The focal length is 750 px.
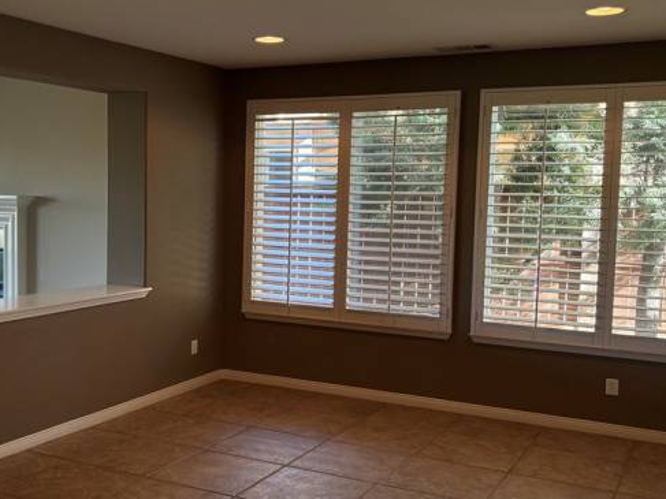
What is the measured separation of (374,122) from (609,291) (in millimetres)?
1884

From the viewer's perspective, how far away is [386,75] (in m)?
5.22

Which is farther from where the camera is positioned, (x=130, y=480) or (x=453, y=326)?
(x=453, y=326)

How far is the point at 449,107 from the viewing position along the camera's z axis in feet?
16.5

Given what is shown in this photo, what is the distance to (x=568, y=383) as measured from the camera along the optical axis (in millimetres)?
4878

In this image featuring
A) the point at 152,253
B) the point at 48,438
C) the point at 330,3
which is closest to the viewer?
the point at 330,3

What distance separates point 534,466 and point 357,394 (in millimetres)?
1577

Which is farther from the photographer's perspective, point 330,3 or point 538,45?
point 538,45

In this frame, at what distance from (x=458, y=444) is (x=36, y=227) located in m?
3.83

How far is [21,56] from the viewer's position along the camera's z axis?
392 cm

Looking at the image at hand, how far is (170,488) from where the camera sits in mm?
3687

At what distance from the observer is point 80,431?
4.49 m

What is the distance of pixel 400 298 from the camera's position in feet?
17.2

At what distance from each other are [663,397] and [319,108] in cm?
292

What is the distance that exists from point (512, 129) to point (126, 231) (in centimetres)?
264

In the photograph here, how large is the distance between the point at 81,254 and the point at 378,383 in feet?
8.44

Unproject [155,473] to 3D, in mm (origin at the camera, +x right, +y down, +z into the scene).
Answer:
(-930, 1169, 3864)

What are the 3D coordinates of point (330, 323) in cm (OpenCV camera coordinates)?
(-3, 54, 549)

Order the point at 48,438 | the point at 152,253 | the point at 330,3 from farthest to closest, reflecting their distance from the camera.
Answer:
the point at 152,253, the point at 48,438, the point at 330,3

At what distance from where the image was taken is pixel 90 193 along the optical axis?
5840 millimetres

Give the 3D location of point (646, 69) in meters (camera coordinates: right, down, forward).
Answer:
(1.84, -1.07, 4.52)

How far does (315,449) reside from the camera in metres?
4.36
